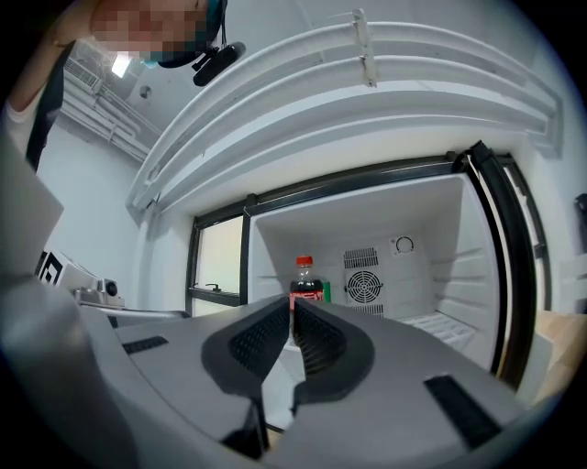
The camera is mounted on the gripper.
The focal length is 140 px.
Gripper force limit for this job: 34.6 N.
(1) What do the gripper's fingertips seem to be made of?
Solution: They seem to be made of black rubber or soft plastic.
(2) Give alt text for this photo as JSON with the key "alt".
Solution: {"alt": "Wide-angle view past a black-tipped gripper towards a red-capped bottle of dark drink in a white compartment"}
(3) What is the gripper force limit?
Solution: 34.6 N
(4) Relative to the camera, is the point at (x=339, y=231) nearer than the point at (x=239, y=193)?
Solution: yes
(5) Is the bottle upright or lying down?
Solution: The bottle is standing upright.
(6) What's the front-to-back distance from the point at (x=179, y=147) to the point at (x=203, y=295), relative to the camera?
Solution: 29.8 cm
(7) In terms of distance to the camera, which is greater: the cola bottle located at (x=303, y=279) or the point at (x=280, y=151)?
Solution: the point at (x=280, y=151)
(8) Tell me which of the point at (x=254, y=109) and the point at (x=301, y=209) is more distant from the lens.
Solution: the point at (x=254, y=109)
